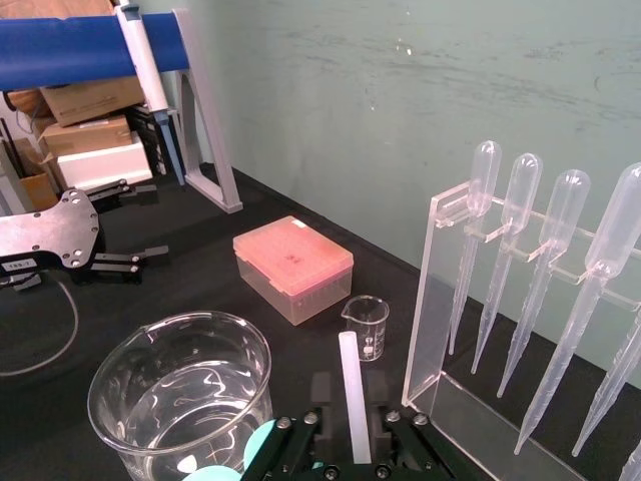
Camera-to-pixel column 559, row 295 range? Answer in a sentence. The camera is 61.0cm from pixel column 559, row 295.
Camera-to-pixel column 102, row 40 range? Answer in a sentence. The camera is 46.5cm from pixel column 102, row 40.
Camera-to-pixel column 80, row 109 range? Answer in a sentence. The camera is 153.5cm from pixel column 80, row 109.
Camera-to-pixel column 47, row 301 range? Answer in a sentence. The camera is 44.4cm from pixel column 47, row 301.
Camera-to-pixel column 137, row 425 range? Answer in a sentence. The camera is 23.0cm from pixel column 137, row 425.
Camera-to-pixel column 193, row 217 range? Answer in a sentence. The camera is 60.3cm from pixel column 193, row 217.
